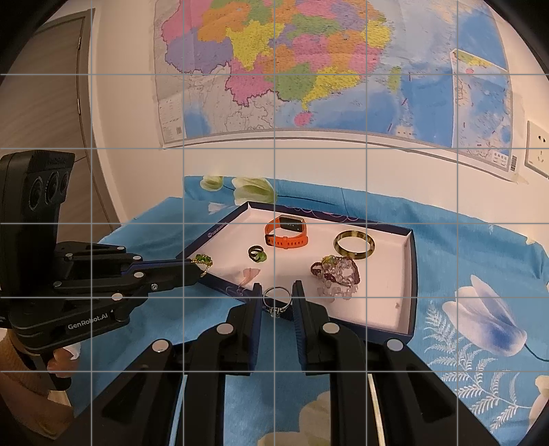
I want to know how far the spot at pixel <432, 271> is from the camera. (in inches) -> 9 inches.
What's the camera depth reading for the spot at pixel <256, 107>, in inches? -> The spot at pixel <256, 107> sits about 15 inches away.
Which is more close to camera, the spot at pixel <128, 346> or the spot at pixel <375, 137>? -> Closer: the spot at pixel <128, 346>
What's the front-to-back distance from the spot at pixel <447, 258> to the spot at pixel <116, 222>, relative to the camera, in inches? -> Depth difference is 33 inches.
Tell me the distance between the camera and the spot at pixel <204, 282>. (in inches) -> About 10 inches.
